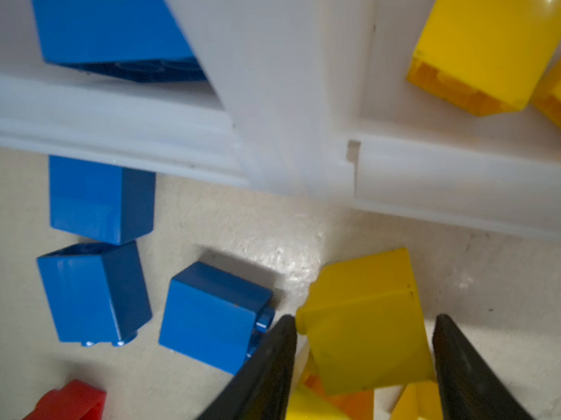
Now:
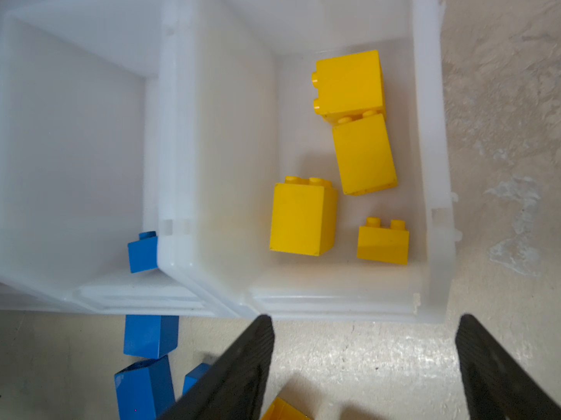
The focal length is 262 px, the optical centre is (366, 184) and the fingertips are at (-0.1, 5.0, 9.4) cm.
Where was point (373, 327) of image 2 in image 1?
[502, 251]
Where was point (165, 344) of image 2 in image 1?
[131, 222]
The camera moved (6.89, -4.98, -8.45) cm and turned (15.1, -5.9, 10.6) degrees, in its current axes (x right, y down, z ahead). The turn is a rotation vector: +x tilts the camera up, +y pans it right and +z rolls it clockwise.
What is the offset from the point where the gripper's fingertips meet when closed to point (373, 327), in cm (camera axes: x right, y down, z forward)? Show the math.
Match in image 1: (502, 251)
Lens distortion: small
Without the rotation = (502, 251) rotated by (-15.1, 5.9, -10.6) degrees = (574, 304)
Disparity in x = 574 − 373 = 201 px
Pixels from centre = 574 − 366 = 208 px
Depth = (focal length × move right − pixels from centre × move ahead) / disparity = (262 × 6.89 − 208 × (-8.45)) / 201 = (1805.18 − (-1757.6)) / 201 = 3562.78 / 201 = 17.7 cm
Right of the camera ≈ 0.5 cm
Down from the camera ≈ 9.0 cm
Offset = (right, down, depth) − fingertips = (0.5, 9.0, 17.7) − (-0.1, 5.0, 9.4) = (0.6, 4.0, 8.3) cm
Between the fingers? no
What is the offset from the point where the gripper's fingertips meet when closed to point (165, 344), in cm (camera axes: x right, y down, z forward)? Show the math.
Match in image 1: (131, 222)
Lens distortion: small, but non-square pixels can throw off triangulation
Depth by eye ≈ 19.9 cm
Right of the camera ≈ -15.3 cm
Down from the camera ≈ 11.4 cm
Offset = (right, down, depth) − fingertips = (-15.3, 11.4, 19.9) − (-0.1, 5.0, 9.4) = (-15.2, 6.4, 10.5) cm
Between the fingers? no
